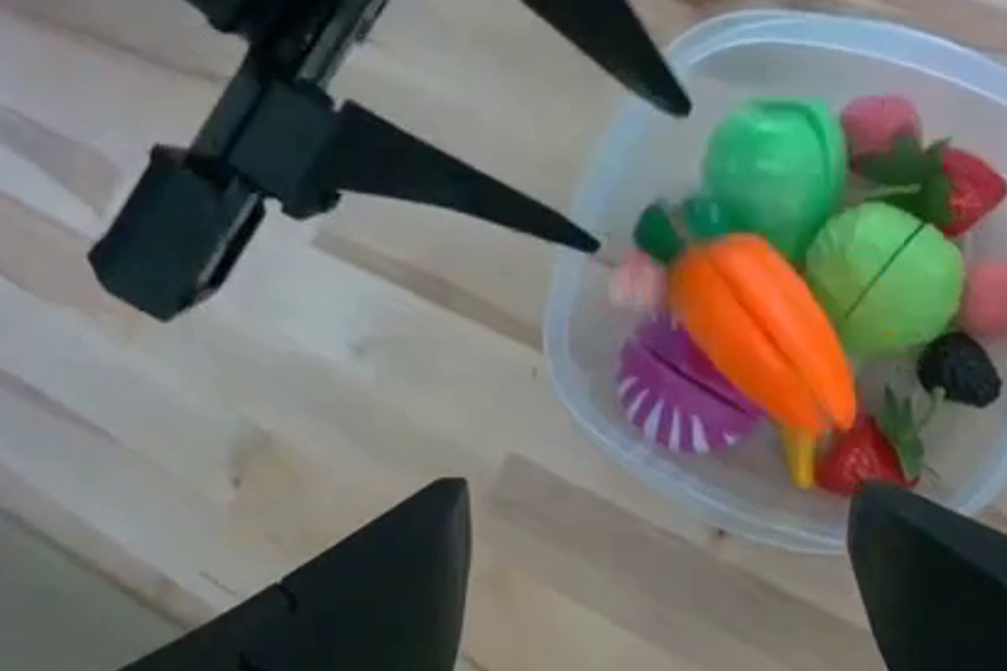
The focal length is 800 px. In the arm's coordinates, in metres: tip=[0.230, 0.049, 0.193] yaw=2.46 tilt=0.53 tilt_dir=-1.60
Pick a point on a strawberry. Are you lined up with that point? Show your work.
Strawberry: pixel (880, 451)
Going straight down, the gripper lands at: (811, 460)
Offset right in the image ≈ 0.023 m
Offset up in the image ≈ 0.003 m
Image right, in the arm's axes = (cos(yaw), sin(yaw)) = (cos(2.46), sin(2.46)) = (-0.777, 0.630)
Image up, in the arm's axes = (-sin(yaw), cos(yaw)) = (-0.630, -0.777)
Move = offset right × image right + offset up × image up = 0.023 × (-0.777, 0.630) + 0.003 × (-0.630, -0.777) = (-0.020, 0.012) m
Goal = tip + move = (0.230, 0.049) + (-0.020, 0.012) = (0.210, 0.061) m
Length of the move = √((-0.020)² + 0.012²) = 0.023 m
Lined up (within 0.02 m)? 0.023 ≥ 0.02, so no
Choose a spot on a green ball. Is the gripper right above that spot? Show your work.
Green ball: pixel (775, 162)
Going straight down, the gripper lands at: (811, 460)
Offset right in the image ≈ -0.008 m
Offset up in the image ≈ 0.099 m
Image right, in the arm's axes = (cos(yaw), sin(yaw)) = (cos(2.46), sin(2.46)) = (-0.777, 0.630)
Image up, in the arm's axes = (-sin(yaw), cos(yaw)) = (-0.630, -0.777)
Move = offset right × image right + offset up × image up = -0.008 × (-0.777, 0.630) + 0.099 × (-0.630, -0.777) = (-0.056, -0.082) m
Goal = tip + move = (0.230, 0.049) + (-0.056, -0.082) = (0.174, -0.033) m
Length of the move = √((-0.056)² + (-0.082)²) = 0.099 m
Lined up (within 0.02 m)? 0.099 ≥ 0.02, so no
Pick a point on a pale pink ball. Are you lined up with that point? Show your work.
Pale pink ball: pixel (993, 309)
Going straight down, the gripper lands at: (811, 460)
Offset right in the image ≈ 0.061 m
Offset up in the image ≈ 0.053 m
Image right, in the arm's axes = (cos(yaw), sin(yaw)) = (cos(2.46), sin(2.46)) = (-0.777, 0.630)
Image up, in the arm's axes = (-sin(yaw), cos(yaw)) = (-0.630, -0.777)
Move = offset right × image right + offset up × image up = 0.061 × (-0.777, 0.630) + 0.053 × (-0.630, -0.777) = (-0.081, -0.003) m
Goal = tip + move = (0.230, 0.049) + (-0.081, -0.003) = (0.149, 0.046) m
Length of the move = √((-0.081)² + (-0.003)²) = 0.081 m
Lined up (within 0.02 m)? 0.081 ≥ 0.02, so no
